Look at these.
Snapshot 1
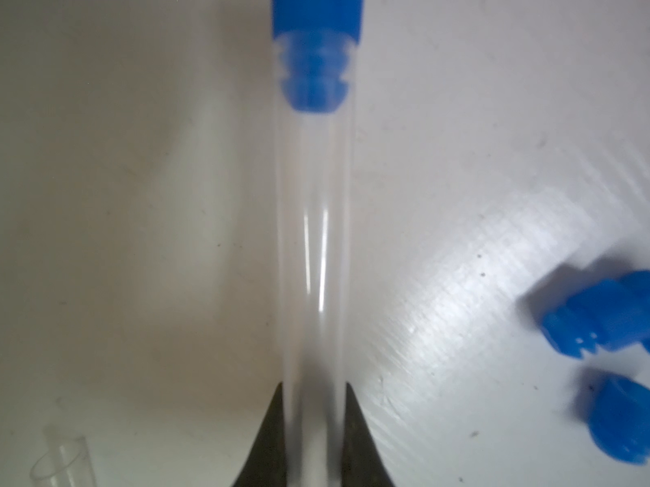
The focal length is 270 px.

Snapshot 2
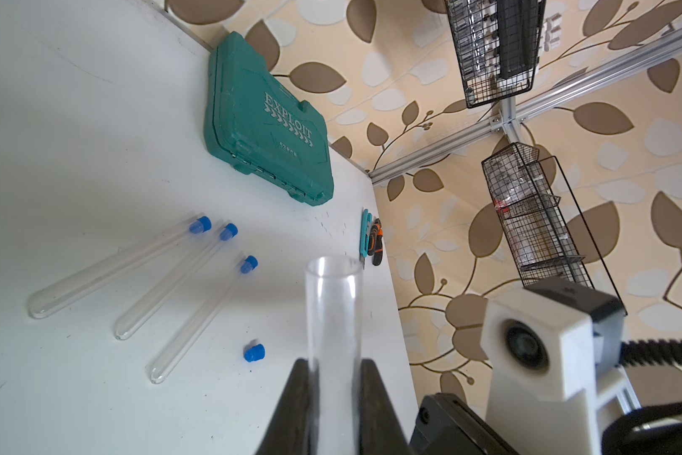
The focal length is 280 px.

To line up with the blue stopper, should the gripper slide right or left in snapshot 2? left
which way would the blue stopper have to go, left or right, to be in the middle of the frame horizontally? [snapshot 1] left
